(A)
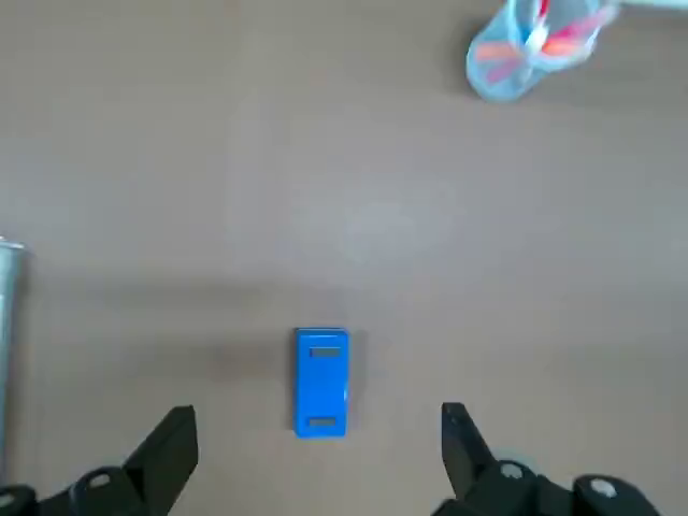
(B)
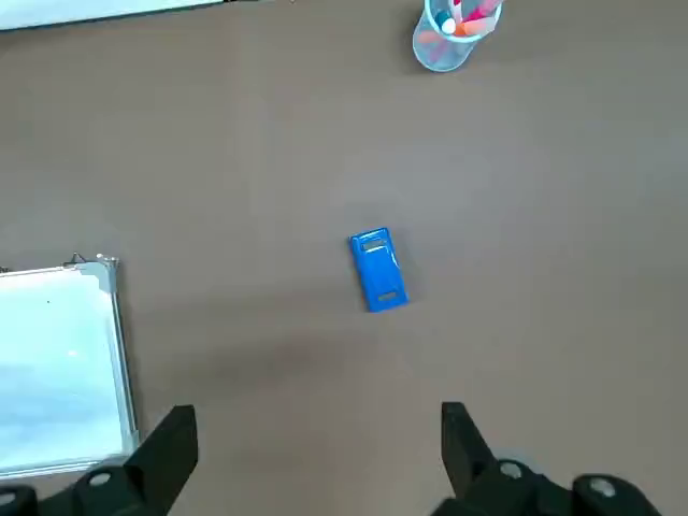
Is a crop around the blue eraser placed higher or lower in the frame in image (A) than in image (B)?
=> lower
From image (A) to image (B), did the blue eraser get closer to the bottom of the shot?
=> no
